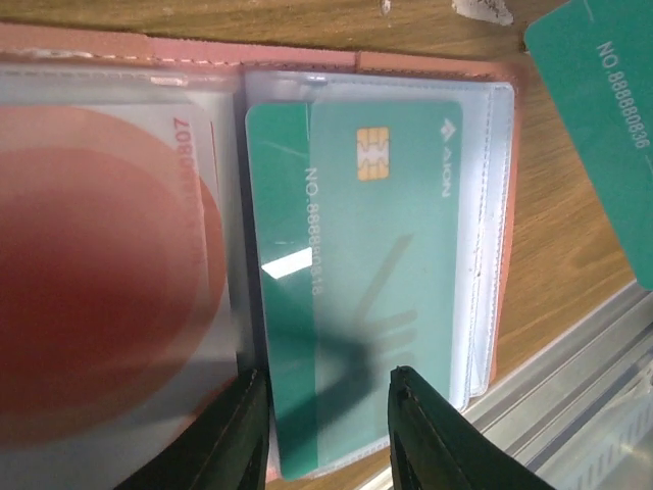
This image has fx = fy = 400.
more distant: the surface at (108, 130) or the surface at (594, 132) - the surface at (594, 132)
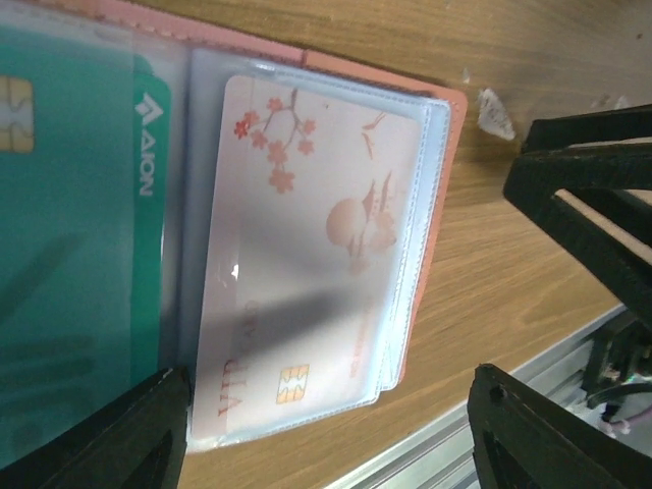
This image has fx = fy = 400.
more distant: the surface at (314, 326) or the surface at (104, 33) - the surface at (314, 326)
